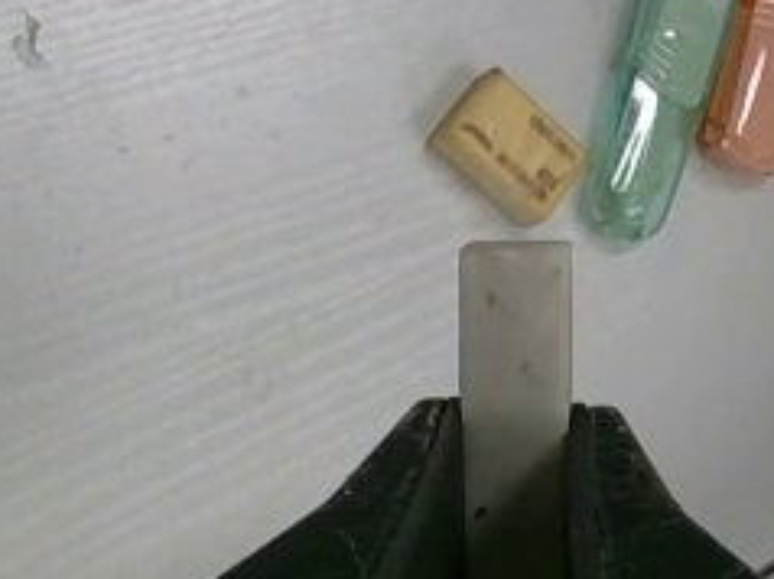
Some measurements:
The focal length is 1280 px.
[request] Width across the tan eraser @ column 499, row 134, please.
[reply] 0.9 inches
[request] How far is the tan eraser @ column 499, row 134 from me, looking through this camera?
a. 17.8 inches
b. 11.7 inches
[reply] b
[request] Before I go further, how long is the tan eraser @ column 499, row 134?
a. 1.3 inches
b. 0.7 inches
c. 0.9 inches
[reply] a
